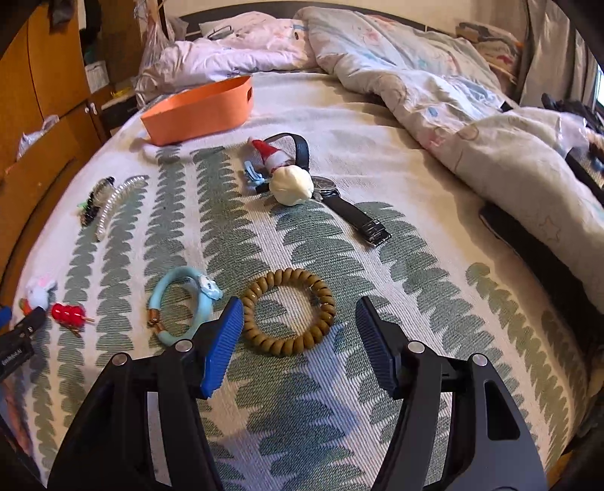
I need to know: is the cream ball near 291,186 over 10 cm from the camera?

Yes.

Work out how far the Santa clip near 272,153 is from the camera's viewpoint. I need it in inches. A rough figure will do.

Approximately 9 in.

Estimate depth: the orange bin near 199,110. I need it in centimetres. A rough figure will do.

Approximately 29 cm.

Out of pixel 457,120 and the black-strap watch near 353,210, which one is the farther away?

Pixel 457,120.

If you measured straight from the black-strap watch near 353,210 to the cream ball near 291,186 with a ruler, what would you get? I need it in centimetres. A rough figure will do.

Approximately 6 cm.

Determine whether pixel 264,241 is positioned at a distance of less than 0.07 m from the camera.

No.

